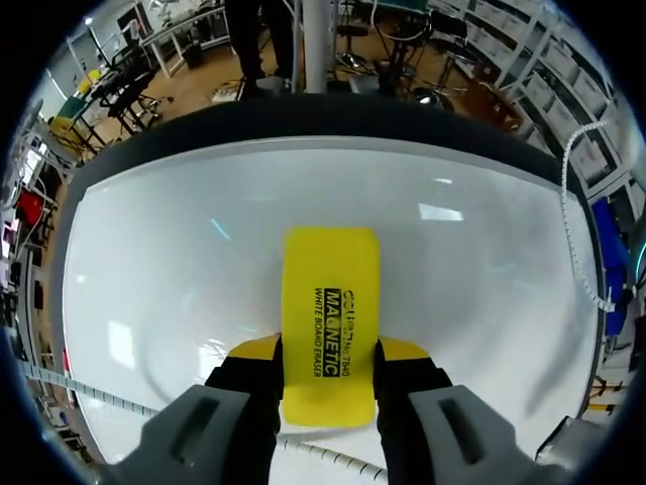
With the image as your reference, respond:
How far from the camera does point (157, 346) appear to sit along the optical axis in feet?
0.37

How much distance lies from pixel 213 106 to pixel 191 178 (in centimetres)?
11.4

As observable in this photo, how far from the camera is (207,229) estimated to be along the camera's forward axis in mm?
137

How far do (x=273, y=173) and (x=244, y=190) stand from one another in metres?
0.03

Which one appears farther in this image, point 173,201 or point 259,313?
point 173,201

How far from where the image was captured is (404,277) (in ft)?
0.43

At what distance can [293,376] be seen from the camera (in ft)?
0.28

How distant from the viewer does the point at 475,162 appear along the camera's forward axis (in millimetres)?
160

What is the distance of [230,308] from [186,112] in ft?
6.50

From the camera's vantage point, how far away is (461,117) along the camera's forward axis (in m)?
0.18

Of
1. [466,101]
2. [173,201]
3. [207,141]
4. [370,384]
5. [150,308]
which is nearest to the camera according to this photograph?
[370,384]

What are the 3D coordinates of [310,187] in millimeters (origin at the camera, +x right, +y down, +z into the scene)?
(-13, -43, 147)

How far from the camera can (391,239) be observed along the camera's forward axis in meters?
0.14

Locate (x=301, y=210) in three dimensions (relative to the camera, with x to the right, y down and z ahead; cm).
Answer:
(-1.8, -2.5, 14.2)

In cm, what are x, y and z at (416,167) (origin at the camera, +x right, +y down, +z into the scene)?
(7.2, -6.5, 15.4)

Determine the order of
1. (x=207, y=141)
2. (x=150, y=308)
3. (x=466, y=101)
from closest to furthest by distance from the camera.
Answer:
1. (x=150, y=308)
2. (x=207, y=141)
3. (x=466, y=101)

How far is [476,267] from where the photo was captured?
13.3 centimetres

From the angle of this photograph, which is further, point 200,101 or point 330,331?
point 200,101

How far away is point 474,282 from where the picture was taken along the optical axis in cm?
13.0

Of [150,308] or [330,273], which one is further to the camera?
[150,308]

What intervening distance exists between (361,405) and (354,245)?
0.08 metres

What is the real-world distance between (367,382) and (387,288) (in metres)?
0.06

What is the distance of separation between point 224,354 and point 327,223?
0.11 meters
